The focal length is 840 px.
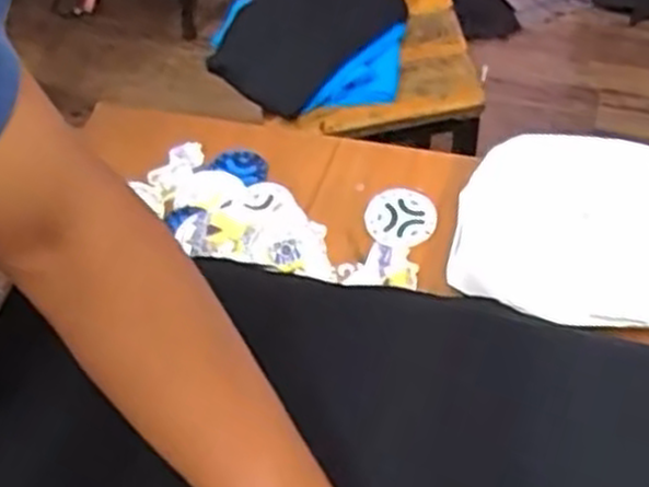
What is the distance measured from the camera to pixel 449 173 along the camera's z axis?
2.381 feet

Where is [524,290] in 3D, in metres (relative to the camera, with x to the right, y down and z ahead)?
(0.157, 0.036, 0.665)

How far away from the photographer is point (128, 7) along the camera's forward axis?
6.766 feet

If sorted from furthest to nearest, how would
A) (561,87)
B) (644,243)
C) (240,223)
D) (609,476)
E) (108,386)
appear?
(561,87), (240,223), (644,243), (609,476), (108,386)

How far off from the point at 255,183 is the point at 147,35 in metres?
1.379

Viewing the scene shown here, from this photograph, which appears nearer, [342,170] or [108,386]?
[108,386]

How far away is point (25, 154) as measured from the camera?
0.356 meters

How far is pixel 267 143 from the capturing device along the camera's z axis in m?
0.775

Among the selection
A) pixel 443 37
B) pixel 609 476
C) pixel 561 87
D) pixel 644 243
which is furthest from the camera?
pixel 561 87

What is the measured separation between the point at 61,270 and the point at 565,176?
0.443 metres

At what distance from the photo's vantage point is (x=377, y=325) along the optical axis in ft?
1.816

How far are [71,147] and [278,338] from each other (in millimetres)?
235

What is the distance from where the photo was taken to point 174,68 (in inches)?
75.13

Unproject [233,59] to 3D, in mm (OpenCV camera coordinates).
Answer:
(-133, -269, 1204)

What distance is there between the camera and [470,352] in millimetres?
534

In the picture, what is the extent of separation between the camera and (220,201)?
73.1cm

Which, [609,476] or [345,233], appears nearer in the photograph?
[609,476]

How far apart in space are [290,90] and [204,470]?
813 millimetres

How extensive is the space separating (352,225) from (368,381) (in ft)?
0.691

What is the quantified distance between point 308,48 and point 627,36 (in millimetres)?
1016

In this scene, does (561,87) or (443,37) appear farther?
(561,87)

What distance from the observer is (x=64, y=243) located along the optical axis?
37.5 centimetres

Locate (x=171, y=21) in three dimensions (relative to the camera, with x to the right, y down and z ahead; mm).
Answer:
(-373, -541, 1994)
